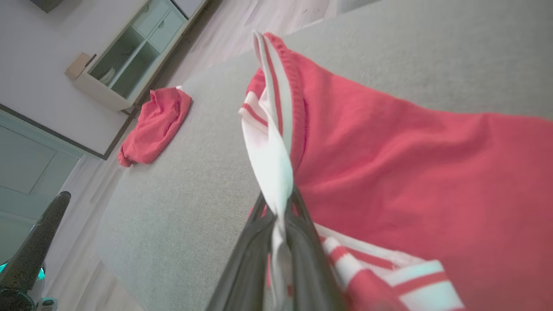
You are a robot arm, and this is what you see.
Q: Given the point at (425, 119) and the point at (292, 222), return the one farther from the camera.
A: The point at (425, 119)
Q: Which lies at the greater depth: the point at (93, 78) or the point at (170, 45)?
A: The point at (170, 45)
Q: If I'm looking through this camera, how far away is the point at (409, 231)?
A: 117 millimetres
Q: From the camera's point of view, which is nearer: the point at (413, 169) or the point at (252, 24)?
A: The point at (413, 169)
Q: How far does the point at (409, 231) sit from the point at (413, 169)?
A: 37 millimetres
Q: Please determine how far apart the point at (425, 119) and the point at (252, 24) are.
A: 1716 millimetres
Q: How far would I have to move to get from the point at (292, 222) to the point at (93, 78) in a straight line?
A: 2033 millimetres
